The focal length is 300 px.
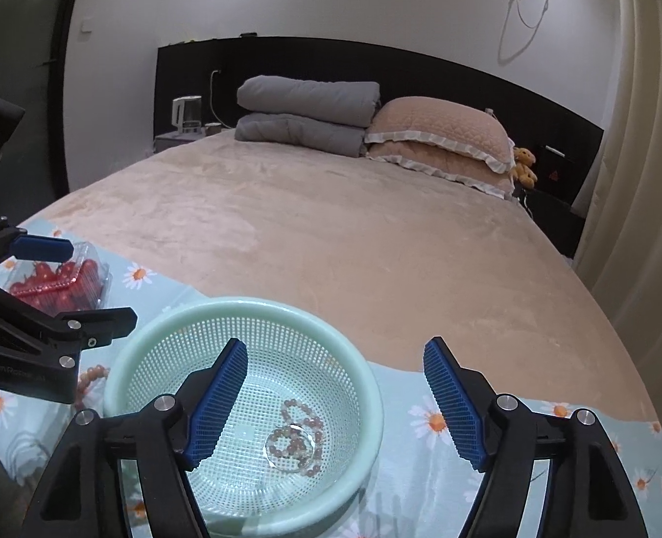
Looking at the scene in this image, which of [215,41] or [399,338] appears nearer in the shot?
[399,338]

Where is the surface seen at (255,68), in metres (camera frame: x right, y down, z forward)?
(-0.456, -1.208, 1.491)

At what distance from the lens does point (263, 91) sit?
116.5cm

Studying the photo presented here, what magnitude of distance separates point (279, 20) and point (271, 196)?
1.494 m

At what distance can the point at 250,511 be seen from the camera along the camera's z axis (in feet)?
0.575

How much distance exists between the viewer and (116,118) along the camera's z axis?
1477 mm

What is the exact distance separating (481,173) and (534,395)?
1087mm

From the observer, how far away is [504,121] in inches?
51.30

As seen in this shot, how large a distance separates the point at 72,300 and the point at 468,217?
36.13 inches

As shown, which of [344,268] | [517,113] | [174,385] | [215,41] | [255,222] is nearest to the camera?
[174,385]

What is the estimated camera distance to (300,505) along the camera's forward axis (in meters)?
0.140

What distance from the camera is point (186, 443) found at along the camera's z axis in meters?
0.064

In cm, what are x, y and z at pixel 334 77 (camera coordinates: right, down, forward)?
(2.0, -105.8, 142.9)

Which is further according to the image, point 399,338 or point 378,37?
point 378,37

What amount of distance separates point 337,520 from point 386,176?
1.025 metres

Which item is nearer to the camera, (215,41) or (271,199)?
(271,199)

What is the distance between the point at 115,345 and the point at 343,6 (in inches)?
74.19

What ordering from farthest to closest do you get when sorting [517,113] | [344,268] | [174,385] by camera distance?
[517,113] > [344,268] > [174,385]

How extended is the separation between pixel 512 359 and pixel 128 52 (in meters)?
2.463

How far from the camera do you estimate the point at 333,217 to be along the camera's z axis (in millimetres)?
639

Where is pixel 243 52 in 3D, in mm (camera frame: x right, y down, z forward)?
(-545, -1338, 1452)

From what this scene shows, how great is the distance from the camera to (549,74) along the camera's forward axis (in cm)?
111.2

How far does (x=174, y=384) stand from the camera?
0.247m
